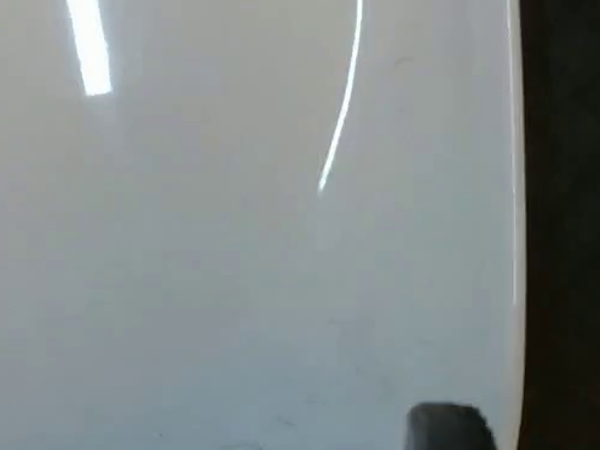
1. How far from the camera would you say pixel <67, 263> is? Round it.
Looks like 0.19 m.
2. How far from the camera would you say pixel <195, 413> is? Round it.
Looks like 0.19 m.
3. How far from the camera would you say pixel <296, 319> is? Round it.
Looks like 0.18 m.
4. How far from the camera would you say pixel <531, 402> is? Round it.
Looks like 0.19 m.
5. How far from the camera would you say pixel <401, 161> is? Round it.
Looks like 0.18 m.
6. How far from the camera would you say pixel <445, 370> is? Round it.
Looks like 0.18 m.
